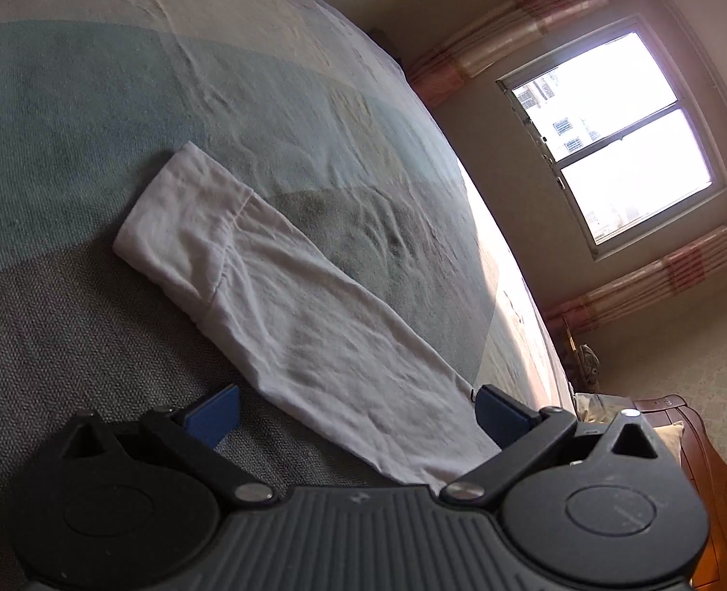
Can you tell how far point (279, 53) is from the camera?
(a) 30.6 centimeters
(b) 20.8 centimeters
(a) 30.6 centimeters
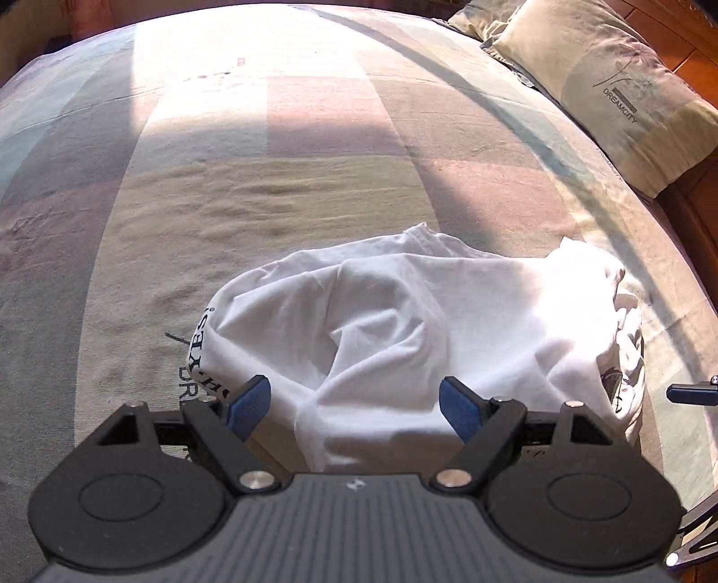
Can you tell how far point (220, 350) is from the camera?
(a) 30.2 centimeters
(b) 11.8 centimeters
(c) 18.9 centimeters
(c) 18.9 centimeters
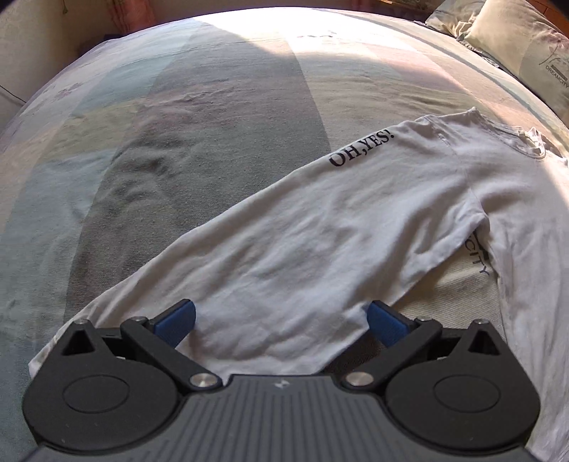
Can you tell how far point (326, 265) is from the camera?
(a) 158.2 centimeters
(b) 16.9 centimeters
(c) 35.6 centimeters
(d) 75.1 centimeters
(b) 16.9 centimeters
